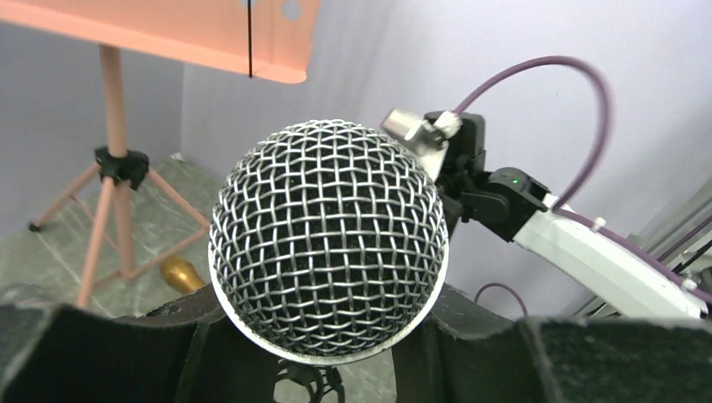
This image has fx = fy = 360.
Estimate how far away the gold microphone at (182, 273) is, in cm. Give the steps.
Real size: about 4.8 cm
Opposite edges: (168, 283), (193, 266)
Size in the image = sqrt((193 - 168)^2 + (283 - 266)^2) = 30 px
Depth = focal length * real size / size in the image = 360 * 4.8 / 30 = 57.6 cm
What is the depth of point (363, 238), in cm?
7.5
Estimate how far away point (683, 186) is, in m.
0.60
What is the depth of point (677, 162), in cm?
58.8
